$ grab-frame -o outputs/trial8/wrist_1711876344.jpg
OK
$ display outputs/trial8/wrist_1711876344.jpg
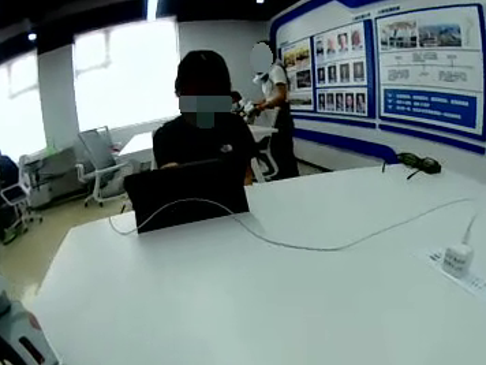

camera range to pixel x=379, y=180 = 73 centimetres
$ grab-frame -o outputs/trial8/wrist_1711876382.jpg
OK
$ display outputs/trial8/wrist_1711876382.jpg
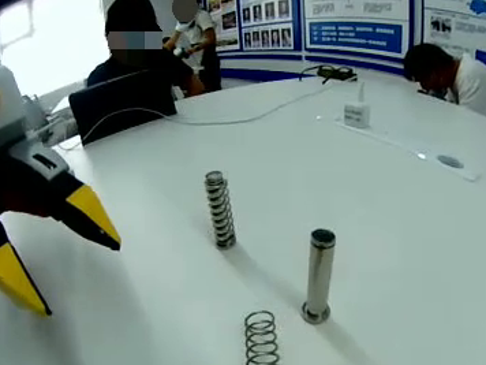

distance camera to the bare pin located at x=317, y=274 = 13 centimetres
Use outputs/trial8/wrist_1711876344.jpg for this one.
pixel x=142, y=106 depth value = 429 centimetres
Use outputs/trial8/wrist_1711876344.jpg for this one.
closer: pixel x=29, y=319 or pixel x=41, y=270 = pixel x=29, y=319
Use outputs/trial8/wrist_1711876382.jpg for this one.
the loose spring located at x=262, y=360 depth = 13 centimetres
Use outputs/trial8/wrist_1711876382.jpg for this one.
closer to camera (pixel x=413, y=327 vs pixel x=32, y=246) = pixel x=413, y=327
